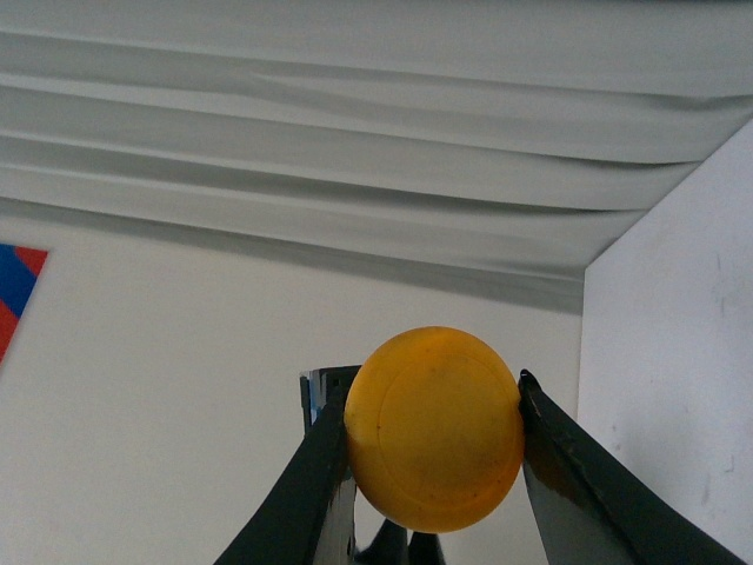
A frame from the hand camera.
Prompt: How wide is the round yellow-orange cap located at (x=432, y=417), so I know how far to open the claw? Answer in a sentence.
Response: That'd be about 3.3 cm.

Prompt: please estimate depth for the round yellow-orange cap located at (x=432, y=417)
Tell me briefly.
Response: Roughly 8.6 cm.

